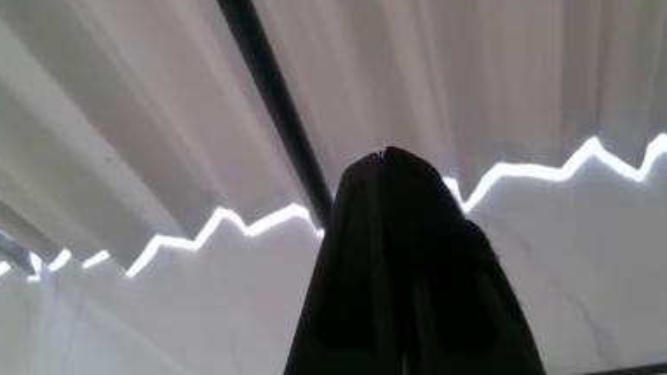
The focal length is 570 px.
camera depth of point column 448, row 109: 123 cm
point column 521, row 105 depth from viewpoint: 125 cm
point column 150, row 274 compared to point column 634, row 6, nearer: point column 634, row 6
